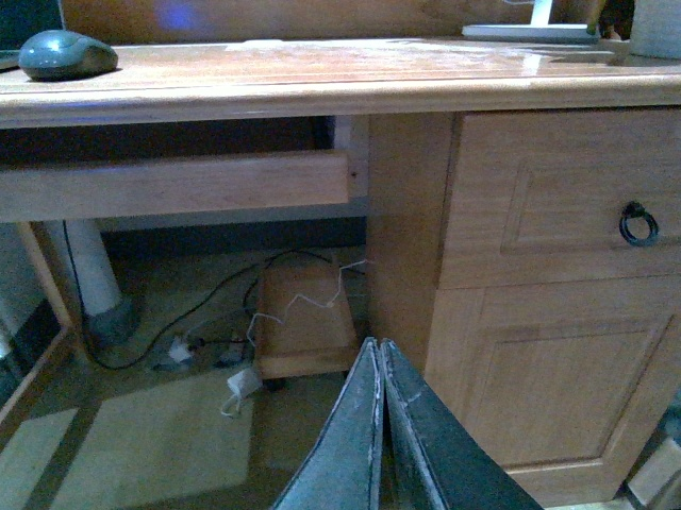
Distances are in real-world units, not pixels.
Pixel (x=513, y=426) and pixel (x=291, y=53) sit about 62.9 centimeters from each other.
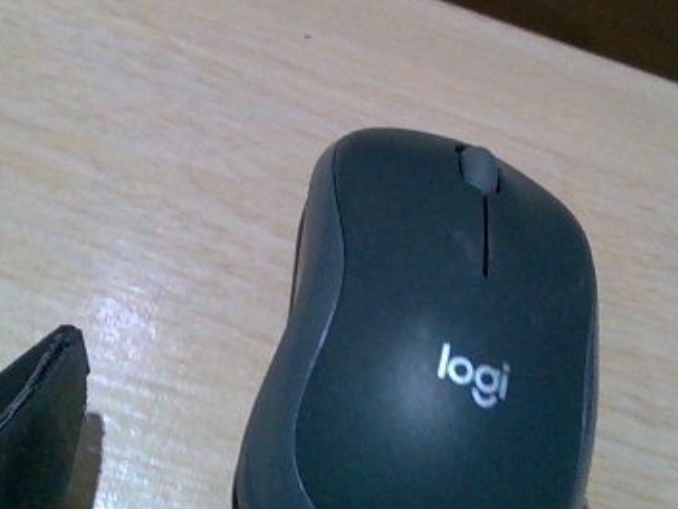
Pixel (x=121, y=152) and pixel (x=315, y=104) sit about 4.5 centimeters from each other.
